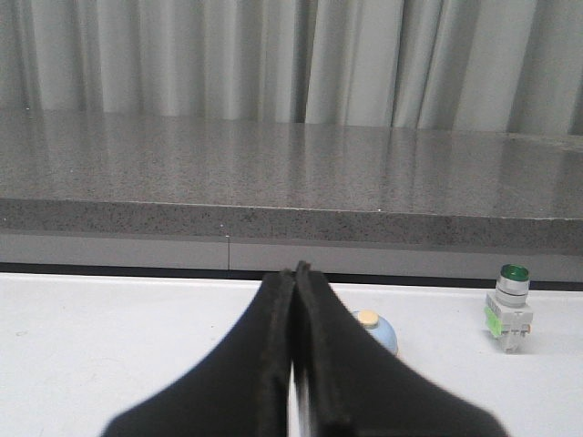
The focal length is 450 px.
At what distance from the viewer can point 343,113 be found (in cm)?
112.4

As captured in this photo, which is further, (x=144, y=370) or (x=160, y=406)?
(x=144, y=370)

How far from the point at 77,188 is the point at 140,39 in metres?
0.645

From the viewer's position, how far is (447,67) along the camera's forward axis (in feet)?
3.563

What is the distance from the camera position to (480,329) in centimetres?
47.1

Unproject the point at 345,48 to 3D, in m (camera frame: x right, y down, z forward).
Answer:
(0.128, -0.359, 1.075)

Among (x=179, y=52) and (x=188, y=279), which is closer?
(x=188, y=279)

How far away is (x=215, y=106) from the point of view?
3.659ft

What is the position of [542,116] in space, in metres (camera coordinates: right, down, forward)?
(0.635, -0.209, 1.144)

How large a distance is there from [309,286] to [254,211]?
40.6 cm

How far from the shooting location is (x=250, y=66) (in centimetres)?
108.7

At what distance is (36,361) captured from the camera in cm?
39.3

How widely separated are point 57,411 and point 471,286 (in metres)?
0.452

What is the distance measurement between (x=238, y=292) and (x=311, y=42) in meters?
0.736

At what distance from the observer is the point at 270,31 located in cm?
105.9

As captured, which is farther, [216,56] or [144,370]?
[216,56]

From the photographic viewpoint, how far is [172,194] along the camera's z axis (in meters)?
0.541
